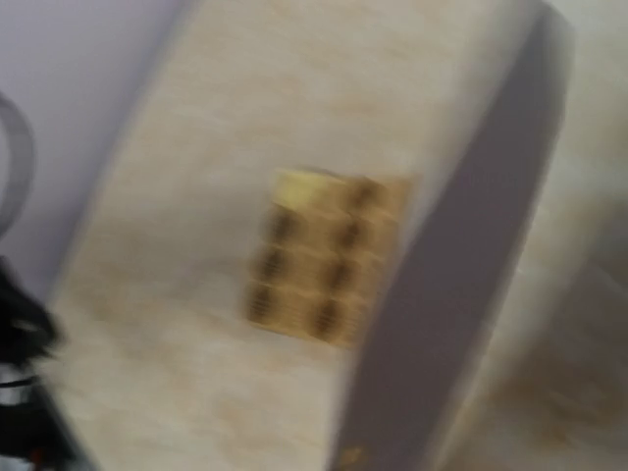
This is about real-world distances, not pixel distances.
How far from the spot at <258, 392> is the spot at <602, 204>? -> It comes to 23.9 centimeters.
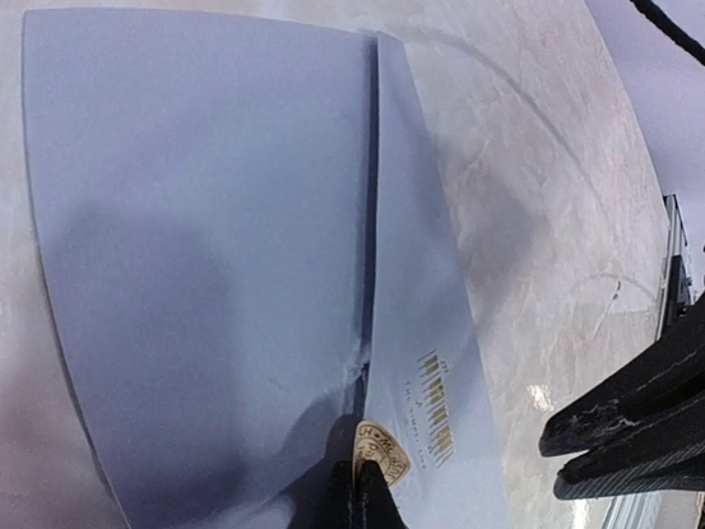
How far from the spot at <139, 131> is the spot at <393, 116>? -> It comes to 7.5 centimeters.
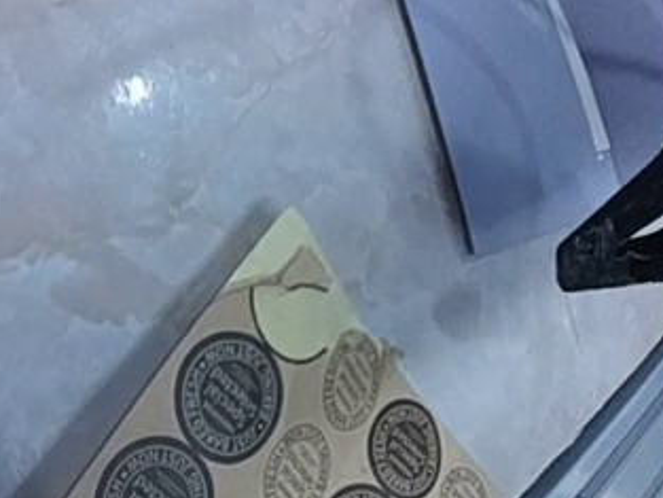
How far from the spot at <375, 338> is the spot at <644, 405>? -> It comes to 15.8 centimeters.
